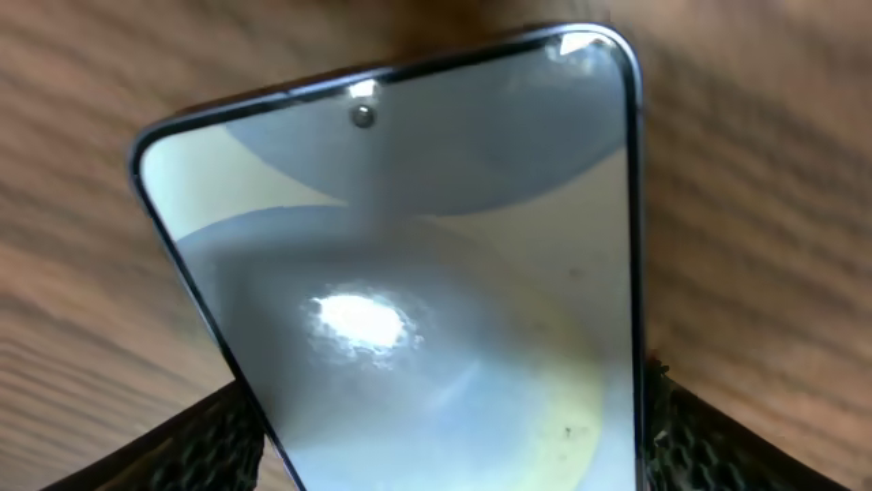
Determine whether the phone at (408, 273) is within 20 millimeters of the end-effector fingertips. No.
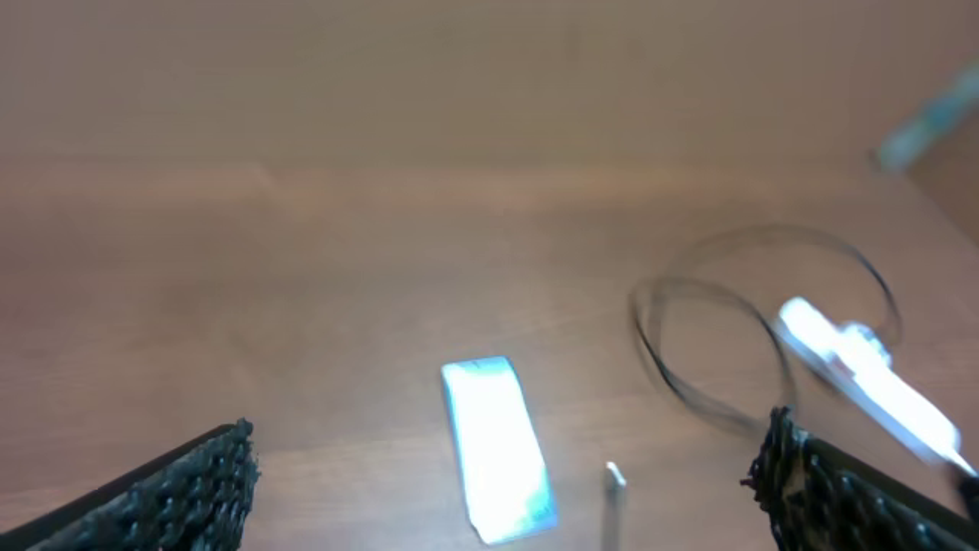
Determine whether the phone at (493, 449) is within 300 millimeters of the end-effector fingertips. No.
